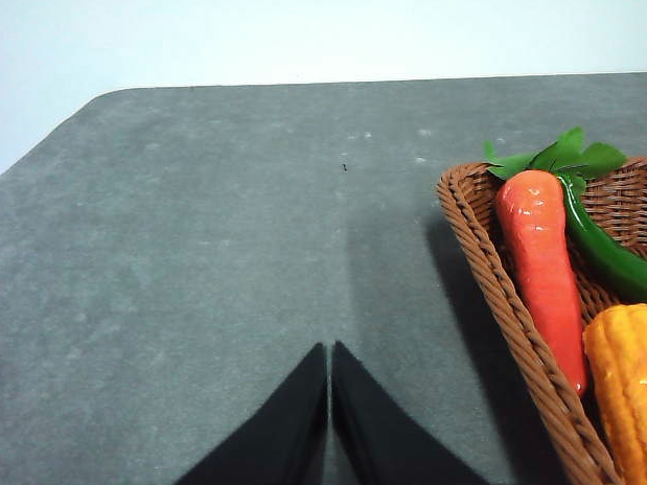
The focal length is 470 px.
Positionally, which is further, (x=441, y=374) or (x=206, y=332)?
(x=206, y=332)

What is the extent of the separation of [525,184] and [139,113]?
534 millimetres

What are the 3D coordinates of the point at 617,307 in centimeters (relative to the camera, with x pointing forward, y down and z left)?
(22.3, 3.1, -13.9)

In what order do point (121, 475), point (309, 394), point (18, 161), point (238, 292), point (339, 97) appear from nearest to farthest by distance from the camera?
point (309, 394)
point (121, 475)
point (238, 292)
point (18, 161)
point (339, 97)

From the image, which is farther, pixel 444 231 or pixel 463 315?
pixel 444 231

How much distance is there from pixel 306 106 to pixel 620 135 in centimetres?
38.0

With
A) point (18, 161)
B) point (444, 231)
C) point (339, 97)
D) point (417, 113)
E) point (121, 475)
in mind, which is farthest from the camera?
point (339, 97)

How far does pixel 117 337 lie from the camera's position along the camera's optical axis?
29.6 cm

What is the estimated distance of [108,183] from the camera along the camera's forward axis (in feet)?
1.54

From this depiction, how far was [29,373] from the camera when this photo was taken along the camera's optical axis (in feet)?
0.90

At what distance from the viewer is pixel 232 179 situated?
1.530 feet

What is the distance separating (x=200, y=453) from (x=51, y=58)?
0.68 meters

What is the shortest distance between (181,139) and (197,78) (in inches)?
7.87

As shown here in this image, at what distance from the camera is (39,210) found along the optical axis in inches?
16.86

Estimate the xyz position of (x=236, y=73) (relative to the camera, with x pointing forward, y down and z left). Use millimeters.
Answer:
(709, -251, 129)

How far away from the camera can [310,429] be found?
0.283 ft

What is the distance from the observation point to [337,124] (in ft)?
1.90

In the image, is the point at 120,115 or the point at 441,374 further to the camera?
the point at 120,115

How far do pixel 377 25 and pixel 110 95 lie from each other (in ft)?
1.34

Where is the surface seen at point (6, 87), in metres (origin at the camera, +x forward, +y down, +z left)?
(0.714, -0.230, 0.468)

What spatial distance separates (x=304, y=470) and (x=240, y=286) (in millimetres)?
256

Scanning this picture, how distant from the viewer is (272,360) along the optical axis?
0.906 feet

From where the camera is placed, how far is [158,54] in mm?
692
